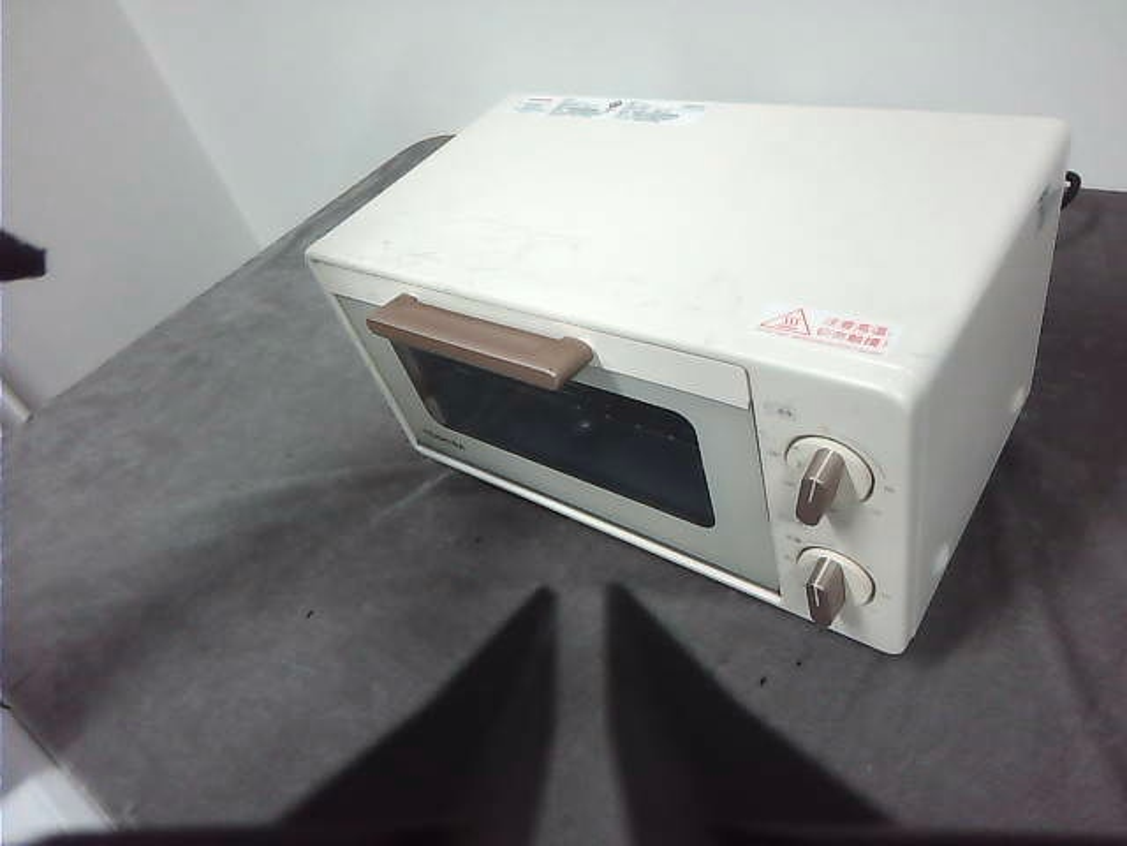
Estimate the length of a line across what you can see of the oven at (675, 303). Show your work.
Actual size ≈ 26.9 cm
Opposite edges: (582, 522), (760, 106)
Apparent size = √((760 − 582)² + (522 − 106)²) = 452 px
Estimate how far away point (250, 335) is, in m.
0.83
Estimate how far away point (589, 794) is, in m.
0.41
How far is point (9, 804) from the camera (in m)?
0.49
